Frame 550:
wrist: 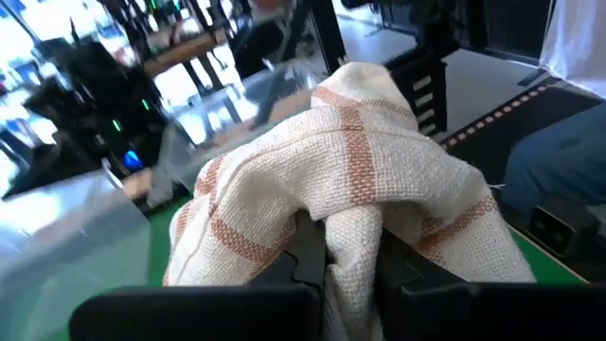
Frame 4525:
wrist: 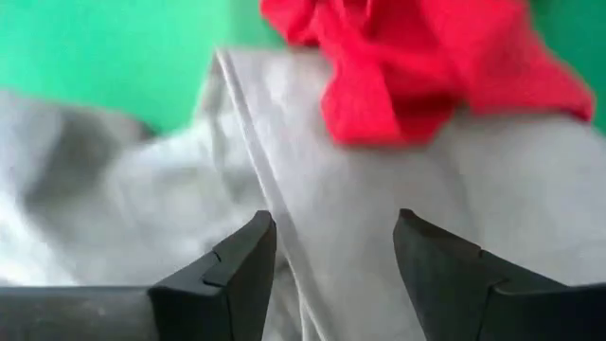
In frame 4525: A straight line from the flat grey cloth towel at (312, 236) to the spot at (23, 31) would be 21.5 cm long.
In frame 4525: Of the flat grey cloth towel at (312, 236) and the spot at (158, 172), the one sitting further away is the spot at (158, 172).
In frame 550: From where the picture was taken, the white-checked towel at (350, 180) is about 8.3 cm away.
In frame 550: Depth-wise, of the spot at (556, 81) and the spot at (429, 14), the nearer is the spot at (429, 14).
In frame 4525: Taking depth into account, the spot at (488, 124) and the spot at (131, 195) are 17.8 cm apart.
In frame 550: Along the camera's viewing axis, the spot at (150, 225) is 58.3 cm out.
